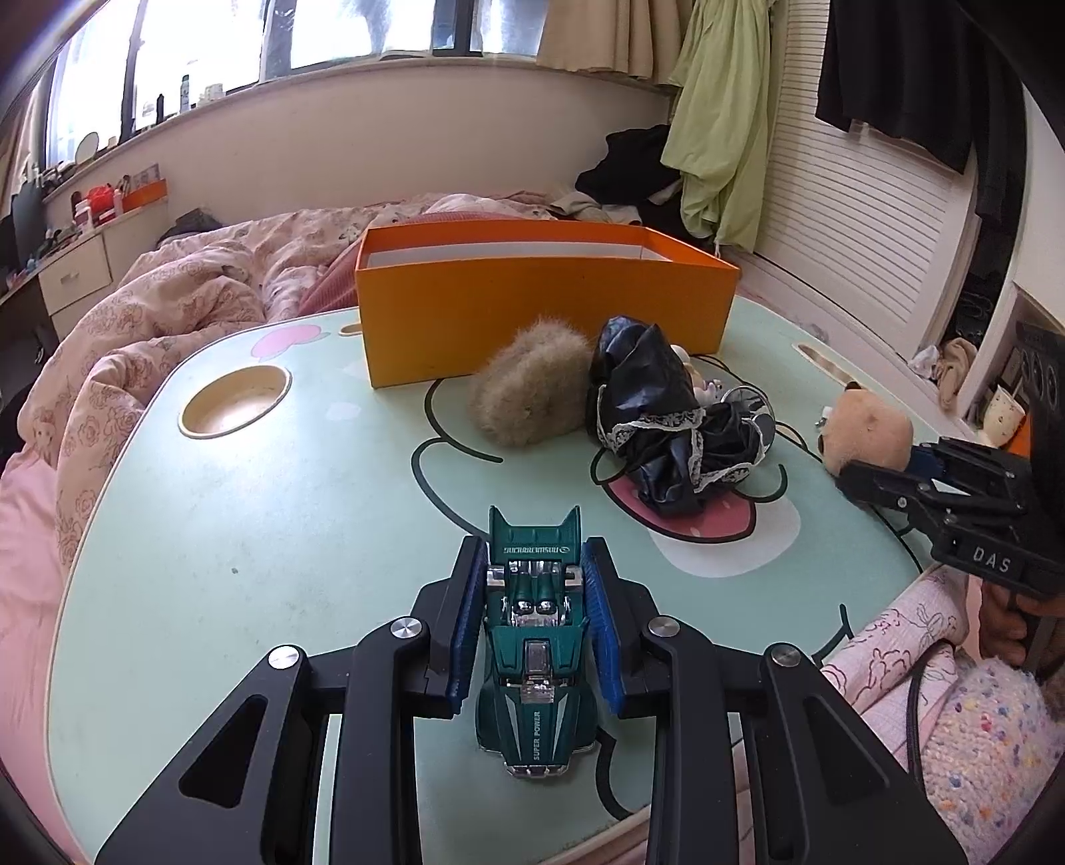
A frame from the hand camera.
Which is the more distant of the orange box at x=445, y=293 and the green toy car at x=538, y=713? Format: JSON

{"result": "orange box"}

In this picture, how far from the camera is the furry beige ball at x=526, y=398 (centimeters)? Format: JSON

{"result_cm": 15.8}

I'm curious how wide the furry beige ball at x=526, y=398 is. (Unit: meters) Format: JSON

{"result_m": 0.047}

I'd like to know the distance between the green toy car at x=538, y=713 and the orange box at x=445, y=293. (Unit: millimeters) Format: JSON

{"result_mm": 173}

